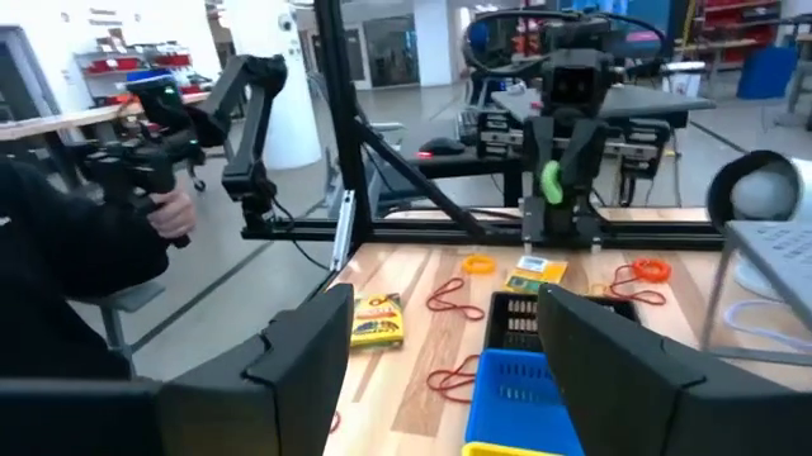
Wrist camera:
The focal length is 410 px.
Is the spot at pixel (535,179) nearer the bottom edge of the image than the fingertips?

no

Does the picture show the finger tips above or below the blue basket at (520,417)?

above

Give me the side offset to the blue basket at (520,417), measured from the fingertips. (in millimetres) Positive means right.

99

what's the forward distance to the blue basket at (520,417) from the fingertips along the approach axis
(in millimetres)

209

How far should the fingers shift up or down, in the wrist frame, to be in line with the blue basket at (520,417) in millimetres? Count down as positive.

251

